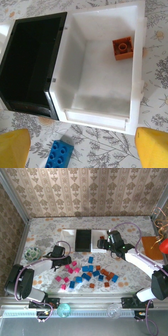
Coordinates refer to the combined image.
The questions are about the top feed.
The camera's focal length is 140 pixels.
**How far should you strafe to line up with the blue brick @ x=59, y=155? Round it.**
From here, 4 centimeters to the left.

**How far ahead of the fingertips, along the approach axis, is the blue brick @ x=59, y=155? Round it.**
9 centimeters from the fingertips.

